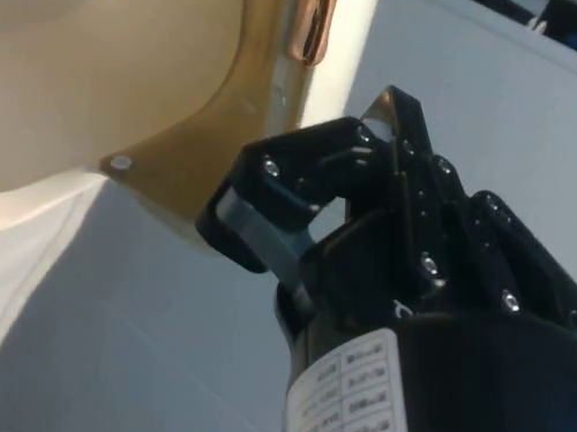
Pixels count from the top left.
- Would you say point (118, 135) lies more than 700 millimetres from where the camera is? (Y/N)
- N
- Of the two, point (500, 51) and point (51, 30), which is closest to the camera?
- Point (51, 30) is nearer.
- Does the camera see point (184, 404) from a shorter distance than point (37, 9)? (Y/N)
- N
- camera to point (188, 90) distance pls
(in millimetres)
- Approximately 464 millimetres.
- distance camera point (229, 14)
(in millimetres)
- I'd say 443 millimetres.
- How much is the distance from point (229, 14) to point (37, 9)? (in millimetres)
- roughly 139 millimetres
